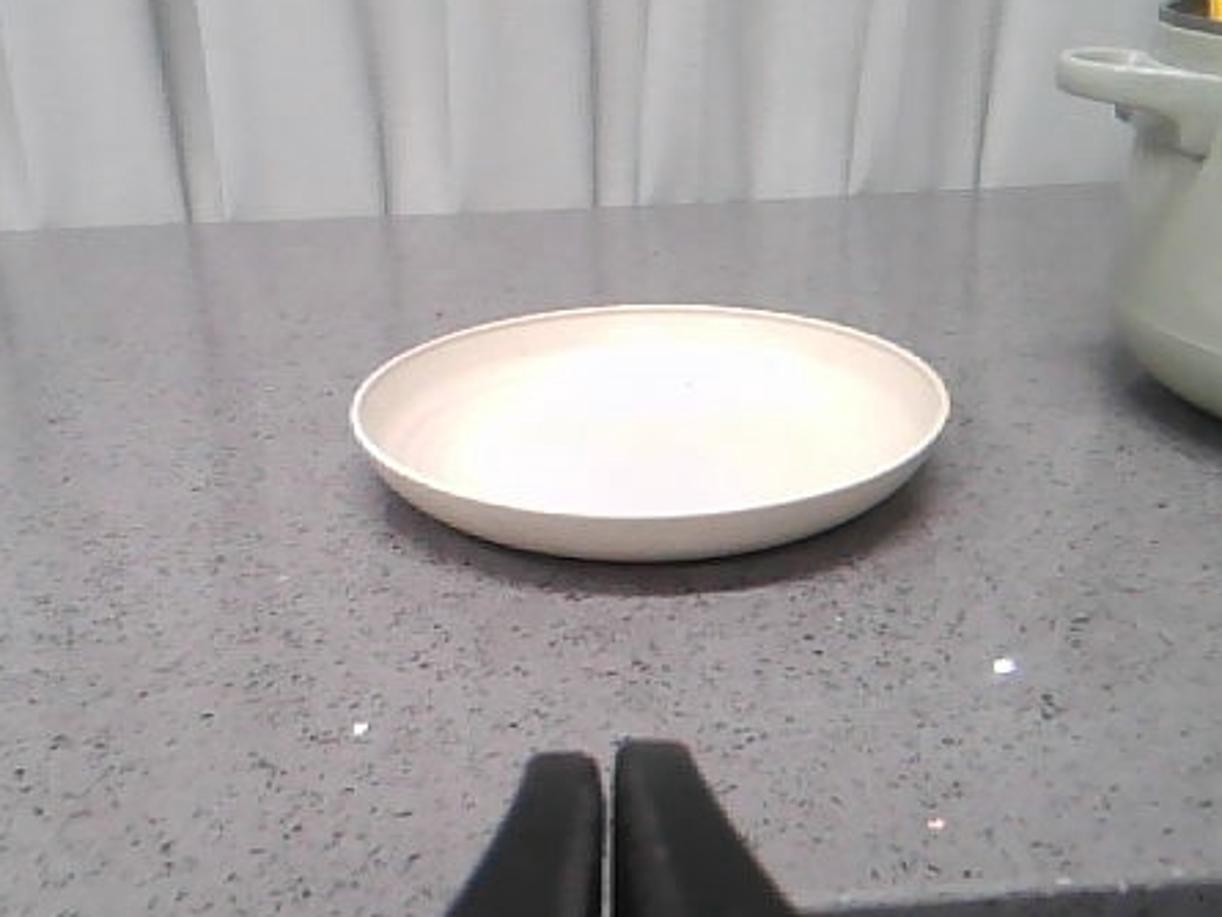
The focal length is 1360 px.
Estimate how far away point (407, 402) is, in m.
0.479
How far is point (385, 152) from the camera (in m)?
0.848
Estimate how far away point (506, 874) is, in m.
0.093
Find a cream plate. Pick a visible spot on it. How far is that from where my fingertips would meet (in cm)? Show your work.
Where the fingertips would meet: at (603, 837), depth ~ 12.0 cm
Cream plate: at (591, 432), depth ~ 48.4 cm
Ahead = object depth - fingertip depth = 48.4 - 12.0 = 36.4 cm
Right of the fingertips ~ -0.3 cm
Down from the fingertips ~ -5.3 cm
Total distance = sqrt(ahead**2 + right**2 + down**2) = sqrt(36.4**2 + (-0.3)**2 + (-5.3)**2) = 36.8 cm
